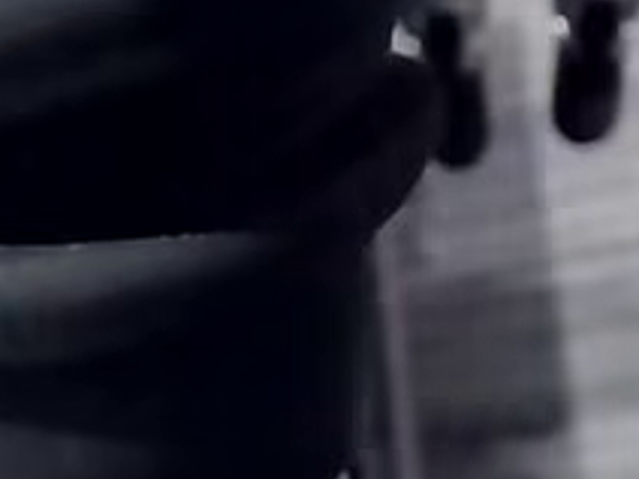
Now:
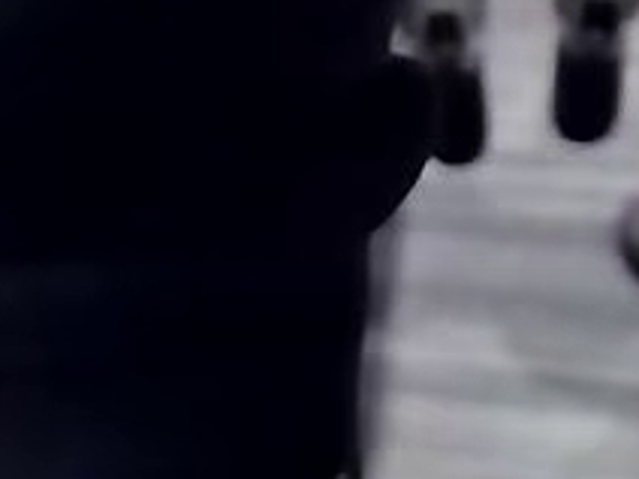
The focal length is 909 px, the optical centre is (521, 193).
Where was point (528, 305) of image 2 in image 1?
out of view
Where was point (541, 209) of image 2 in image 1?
out of view
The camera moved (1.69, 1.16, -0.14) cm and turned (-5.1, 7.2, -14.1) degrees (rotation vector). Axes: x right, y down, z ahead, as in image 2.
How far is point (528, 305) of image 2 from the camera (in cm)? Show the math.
Match in image 1: out of view, so can't triangulate
Depth: about 59.3 cm
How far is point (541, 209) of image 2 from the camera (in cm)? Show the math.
Match in image 1: out of view, so can't triangulate
Depth: about 59.6 cm
